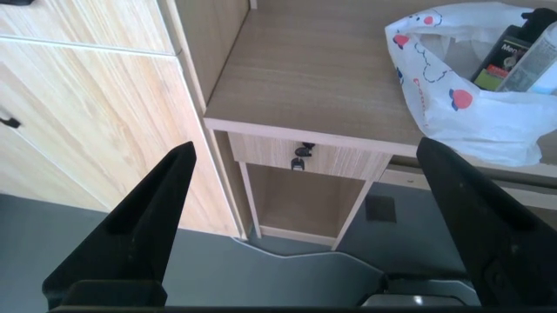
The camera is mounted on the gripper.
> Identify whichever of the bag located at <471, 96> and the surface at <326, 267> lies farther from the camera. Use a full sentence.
As for the bag located at <471, 96> and the surface at <326, 267>, the farther away is the surface at <326, 267>.
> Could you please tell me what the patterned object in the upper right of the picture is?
A white plastic bag
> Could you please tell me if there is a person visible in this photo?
No, there isn't.
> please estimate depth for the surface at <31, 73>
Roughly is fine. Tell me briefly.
The surface at <31, 73> lies at roughly 45cm from the camera.
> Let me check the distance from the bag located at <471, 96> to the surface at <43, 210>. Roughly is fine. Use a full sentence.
The straight-line distance between the bag located at <471, 96> and the surface at <43, 210> is 152cm.
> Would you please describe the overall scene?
The photo looks down at light wood-grain furniture, with a cabinet on the left and a desk-like surface that has a small drawer and an open compartment beneath it. A white bag with colourful prints sits on the surface at the right with some items in it, and a cable runs along the grey floor below. Two dark gripper fingers extend into view from the lower left and right.
